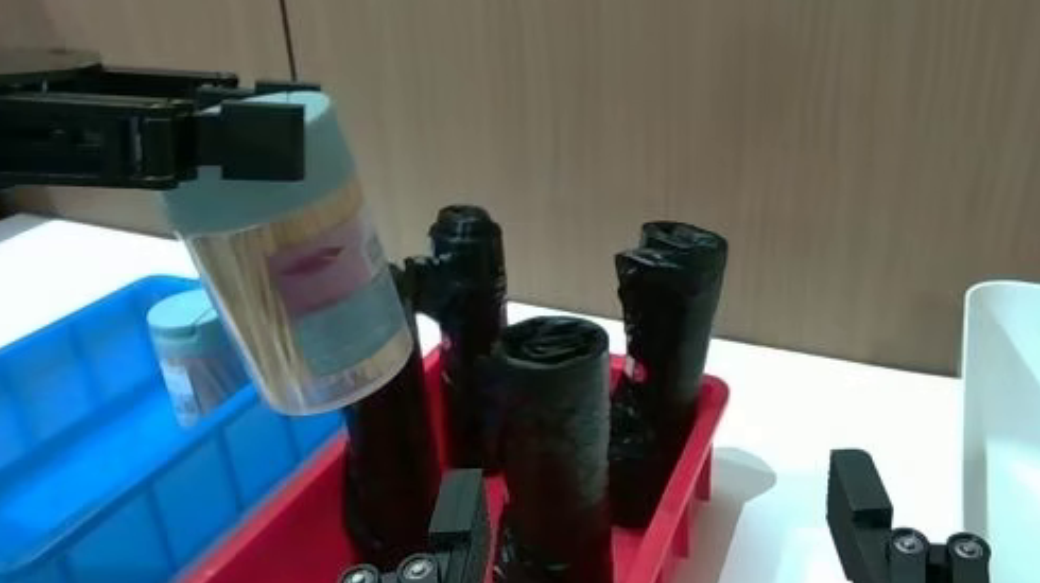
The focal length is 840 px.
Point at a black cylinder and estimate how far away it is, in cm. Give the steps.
Position in the image: (550, 361)
Edge pixels: (508, 503), (608, 503)
Apparent size = 608 - 508 = 100 px
Real size ≈ 4.2 cm
Distance = focal length * real size / apparent size = 840 * 4.2 / 100 = 35.3 cm
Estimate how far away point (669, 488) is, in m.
0.390
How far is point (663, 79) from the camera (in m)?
0.596
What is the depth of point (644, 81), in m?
0.601
